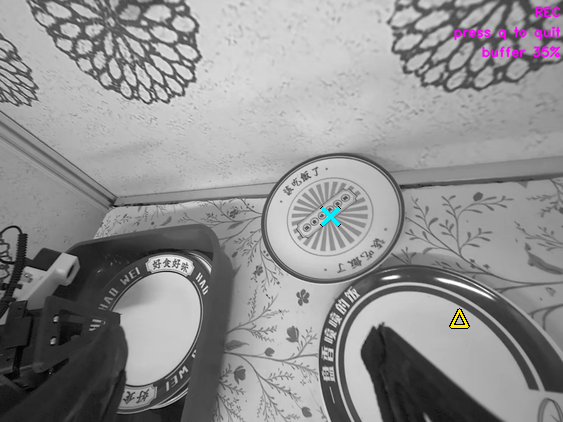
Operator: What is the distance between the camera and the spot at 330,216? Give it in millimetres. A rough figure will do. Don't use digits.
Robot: Three hundred thirty-five millimetres
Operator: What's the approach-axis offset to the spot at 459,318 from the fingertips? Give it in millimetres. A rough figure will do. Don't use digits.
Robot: Ninety-three millimetres
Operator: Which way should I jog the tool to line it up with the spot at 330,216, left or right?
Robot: Right
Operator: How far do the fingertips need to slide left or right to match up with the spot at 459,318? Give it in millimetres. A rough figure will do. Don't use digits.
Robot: Right one hundred eighty-eight millimetres
